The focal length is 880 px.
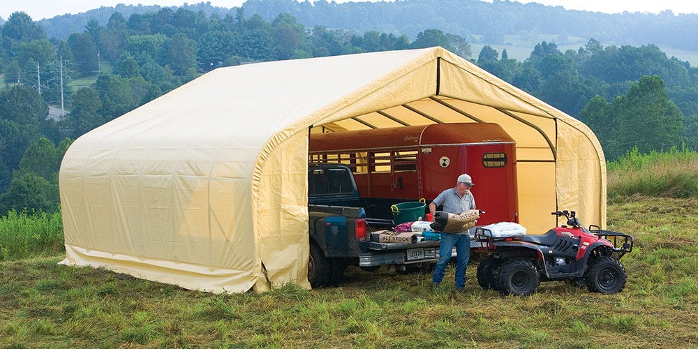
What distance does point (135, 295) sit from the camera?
479 inches

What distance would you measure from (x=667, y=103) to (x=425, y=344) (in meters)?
72.8

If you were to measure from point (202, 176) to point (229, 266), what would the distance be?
1.37 meters

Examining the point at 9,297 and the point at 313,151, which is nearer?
the point at 9,297

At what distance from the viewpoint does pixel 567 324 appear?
944 centimetres

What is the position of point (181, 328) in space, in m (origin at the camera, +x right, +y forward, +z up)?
(-1.84, 9.75, -1.70)

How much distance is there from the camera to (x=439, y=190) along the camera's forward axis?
1463 cm

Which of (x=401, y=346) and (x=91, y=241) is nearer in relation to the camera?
(x=401, y=346)

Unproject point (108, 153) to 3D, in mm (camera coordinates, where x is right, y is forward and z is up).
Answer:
(-4110, 15125, 352)

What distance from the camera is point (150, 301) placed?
38.4ft

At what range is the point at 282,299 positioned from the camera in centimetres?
1135

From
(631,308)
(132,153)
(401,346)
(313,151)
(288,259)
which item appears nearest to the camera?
(401,346)

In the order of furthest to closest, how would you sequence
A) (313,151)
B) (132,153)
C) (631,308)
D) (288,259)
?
(313,151) → (132,153) → (288,259) → (631,308)

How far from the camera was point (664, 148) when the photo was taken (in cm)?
7444

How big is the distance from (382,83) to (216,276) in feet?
12.1

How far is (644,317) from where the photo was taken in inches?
380

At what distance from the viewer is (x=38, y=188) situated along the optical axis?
6456 cm

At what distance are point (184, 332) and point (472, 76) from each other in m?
6.51

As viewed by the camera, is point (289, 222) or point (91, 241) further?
point (91, 241)

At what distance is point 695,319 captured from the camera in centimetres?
970

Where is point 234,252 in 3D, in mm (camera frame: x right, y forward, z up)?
(-1580, 12180, -1071)

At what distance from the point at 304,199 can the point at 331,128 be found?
7351mm

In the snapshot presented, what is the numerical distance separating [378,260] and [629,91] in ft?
237
